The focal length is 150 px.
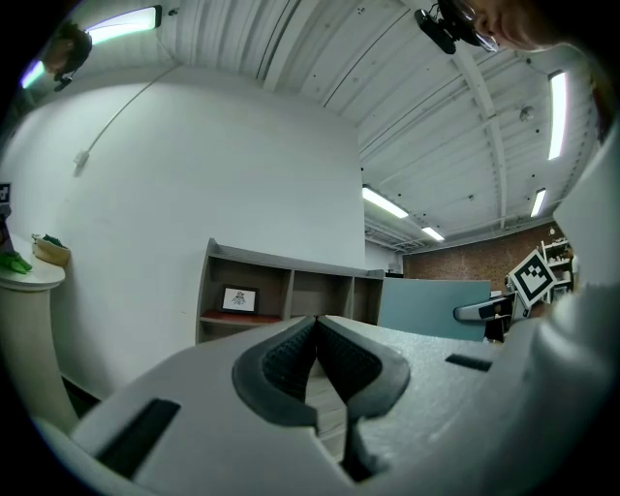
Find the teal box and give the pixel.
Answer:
[436, 305]

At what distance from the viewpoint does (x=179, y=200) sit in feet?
1.627

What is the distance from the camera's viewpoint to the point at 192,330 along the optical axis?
438 millimetres

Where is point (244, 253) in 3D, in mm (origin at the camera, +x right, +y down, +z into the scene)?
(-275, 30, 574)

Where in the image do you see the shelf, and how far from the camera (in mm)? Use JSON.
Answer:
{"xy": [280, 295], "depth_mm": 613}

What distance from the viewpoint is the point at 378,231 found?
13.266 ft

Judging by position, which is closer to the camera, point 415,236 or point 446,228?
point 446,228

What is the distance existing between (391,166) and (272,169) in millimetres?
1881

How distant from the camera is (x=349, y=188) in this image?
998 millimetres

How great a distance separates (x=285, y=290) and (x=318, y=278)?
0.726 feet

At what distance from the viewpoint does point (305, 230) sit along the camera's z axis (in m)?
0.761

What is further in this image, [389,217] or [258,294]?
[389,217]

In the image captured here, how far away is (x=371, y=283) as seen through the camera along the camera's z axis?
0.849 m

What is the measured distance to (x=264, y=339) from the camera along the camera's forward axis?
0.072 metres

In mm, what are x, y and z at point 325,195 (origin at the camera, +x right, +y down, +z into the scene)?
(93, -317, 875)

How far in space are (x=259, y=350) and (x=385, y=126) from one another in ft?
6.497

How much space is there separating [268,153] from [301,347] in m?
0.921

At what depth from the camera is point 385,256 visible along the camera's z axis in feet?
16.328

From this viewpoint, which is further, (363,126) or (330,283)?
(363,126)
